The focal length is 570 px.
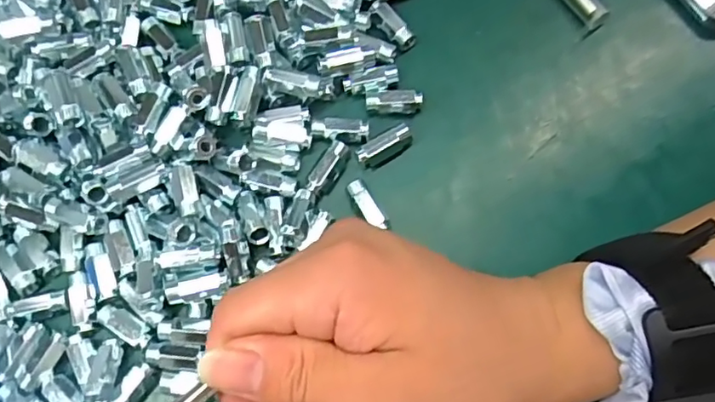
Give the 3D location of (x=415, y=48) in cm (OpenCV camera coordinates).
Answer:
(3.0, -7.7, 28.9)

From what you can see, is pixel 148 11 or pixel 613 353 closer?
pixel 613 353

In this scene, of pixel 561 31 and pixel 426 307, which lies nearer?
pixel 426 307

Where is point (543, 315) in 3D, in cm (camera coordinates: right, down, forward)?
(6.4, 3.9, 19.5)

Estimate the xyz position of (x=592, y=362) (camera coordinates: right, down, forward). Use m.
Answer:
(0.078, 0.053, 0.189)

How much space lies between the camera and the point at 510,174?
0.272 meters

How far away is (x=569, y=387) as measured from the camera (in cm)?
18.8

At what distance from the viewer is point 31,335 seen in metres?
0.260

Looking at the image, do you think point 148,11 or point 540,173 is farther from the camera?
point 148,11

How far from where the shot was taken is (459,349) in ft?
0.577

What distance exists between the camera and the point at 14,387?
0.834 ft

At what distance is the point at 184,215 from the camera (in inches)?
10.12

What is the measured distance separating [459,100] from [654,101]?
0.092m

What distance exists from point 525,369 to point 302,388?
0.072 metres

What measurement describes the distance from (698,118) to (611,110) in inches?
1.55

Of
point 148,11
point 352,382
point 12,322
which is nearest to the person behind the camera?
point 352,382

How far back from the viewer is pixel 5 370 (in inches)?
10.05

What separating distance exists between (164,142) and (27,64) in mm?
84

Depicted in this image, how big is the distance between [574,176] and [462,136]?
56 millimetres

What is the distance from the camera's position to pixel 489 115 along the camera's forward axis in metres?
0.280

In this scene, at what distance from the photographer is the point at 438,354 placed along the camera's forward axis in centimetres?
17.3

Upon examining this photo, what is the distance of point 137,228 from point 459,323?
16.5 centimetres

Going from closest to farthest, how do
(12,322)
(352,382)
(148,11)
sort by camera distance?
1. (352,382)
2. (12,322)
3. (148,11)
